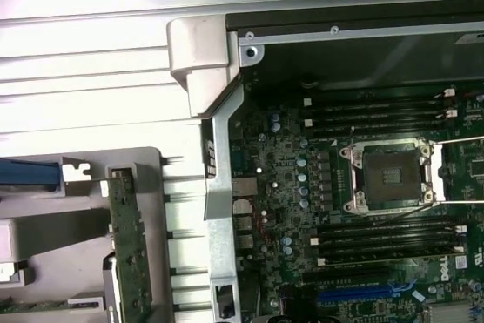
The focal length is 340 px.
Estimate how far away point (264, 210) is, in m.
0.347
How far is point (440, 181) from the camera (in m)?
0.337
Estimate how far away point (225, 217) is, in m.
0.200
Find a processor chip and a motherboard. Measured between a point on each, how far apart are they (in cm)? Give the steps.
Processor chip: at (392, 173), depth ~ 34.8 cm
Motherboard: at (379, 198), depth ~ 34.8 cm
Difference across the image ~ 2.8 cm
Depth difference = 34.8 - 34.8 = 0.0 cm
Straight-line distance = sqrt(difference across the image**2 + depth difference**2) = sqrt(2.8**2 + 0.0**2) = 2.8 cm
